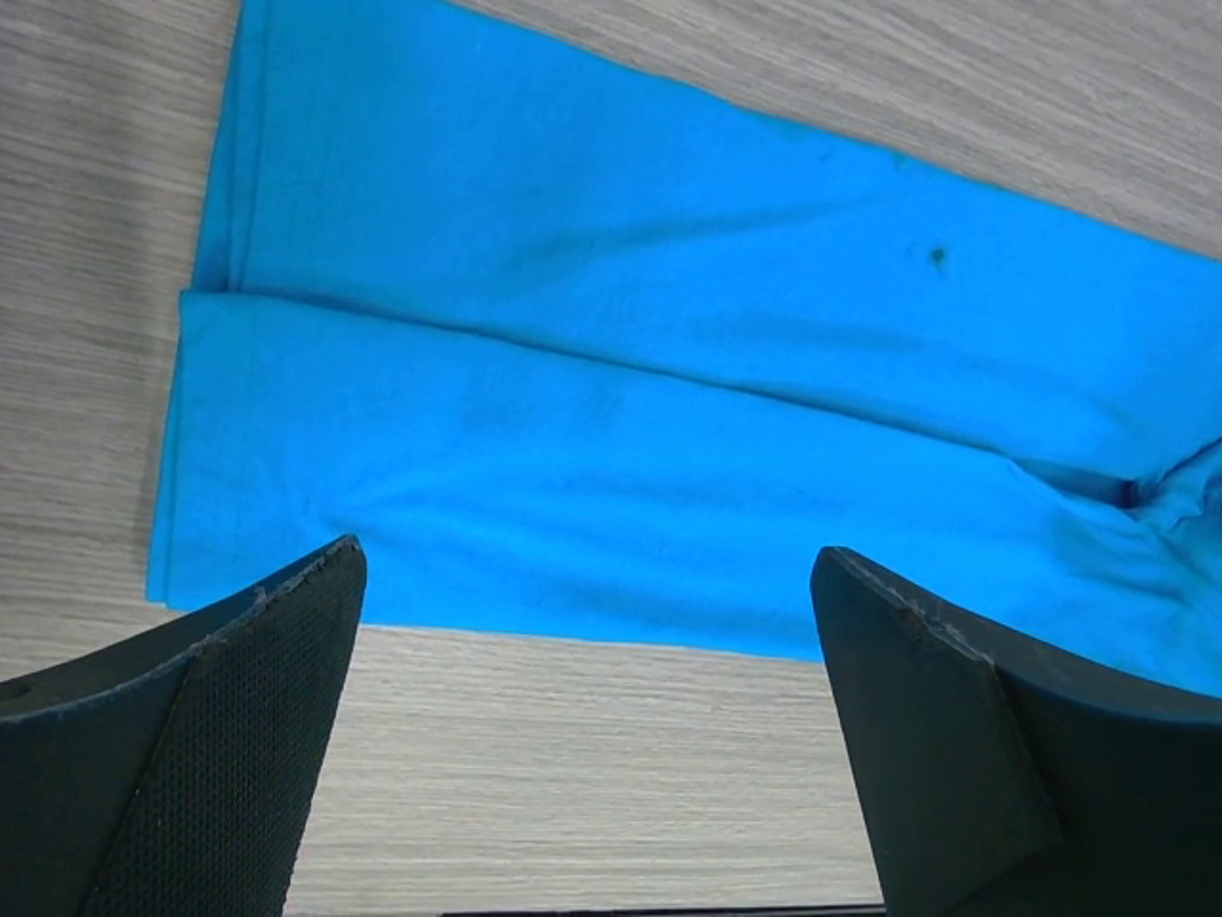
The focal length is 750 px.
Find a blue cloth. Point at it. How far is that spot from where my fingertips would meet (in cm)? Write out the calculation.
Where the fingertips would meet: at (595, 554), depth ≈ 14.9 cm
Blue cloth: at (583, 333), depth ≈ 27.0 cm
Ahead = object depth − fingertip depth = 27.0 − 14.9 = 12.1 cm
Right of the fingertips ≈ -0.7 cm
Down from the fingertips ≈ -6.5 cm
Distance = √(ahead² + right² + down²) = √(12.1² + (-0.7)² + (-6.5)²) = 13.8 cm
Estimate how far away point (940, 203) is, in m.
0.290
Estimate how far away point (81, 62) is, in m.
0.207
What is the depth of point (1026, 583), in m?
0.364
